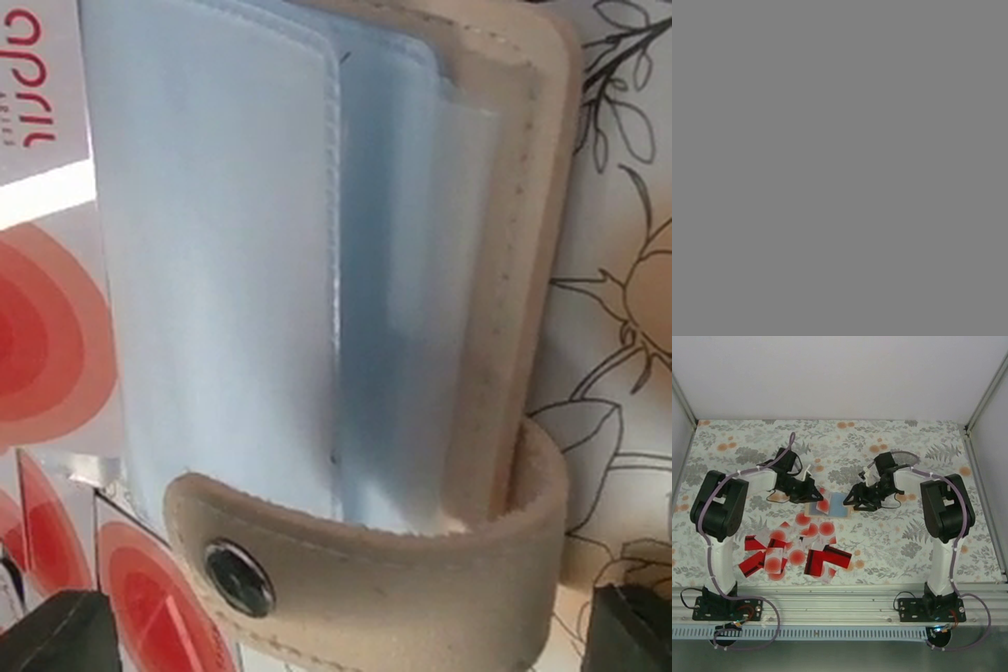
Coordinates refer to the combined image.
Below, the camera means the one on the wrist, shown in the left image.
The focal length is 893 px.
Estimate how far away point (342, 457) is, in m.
0.106
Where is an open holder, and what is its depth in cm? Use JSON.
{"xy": [219, 187], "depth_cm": 10.6}
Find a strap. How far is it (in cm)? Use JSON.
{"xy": [376, 592], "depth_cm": 8.4}
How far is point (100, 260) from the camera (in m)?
0.132
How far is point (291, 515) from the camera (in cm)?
8.9
